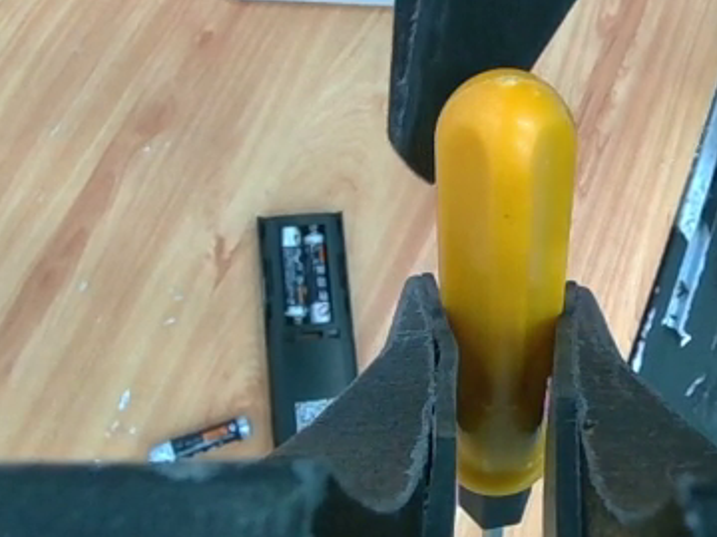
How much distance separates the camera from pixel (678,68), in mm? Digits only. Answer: 468
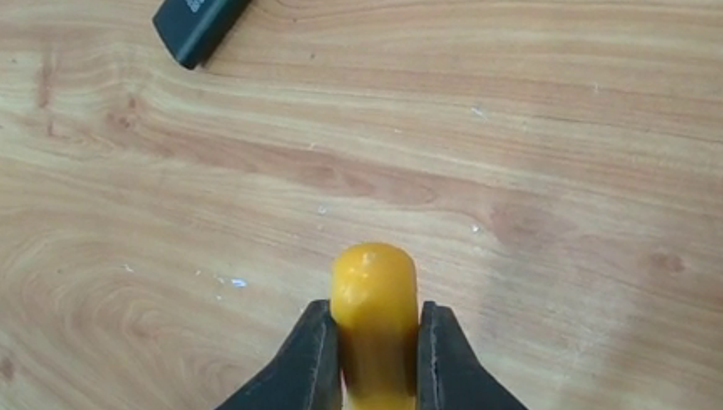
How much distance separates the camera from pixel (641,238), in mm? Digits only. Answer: 209
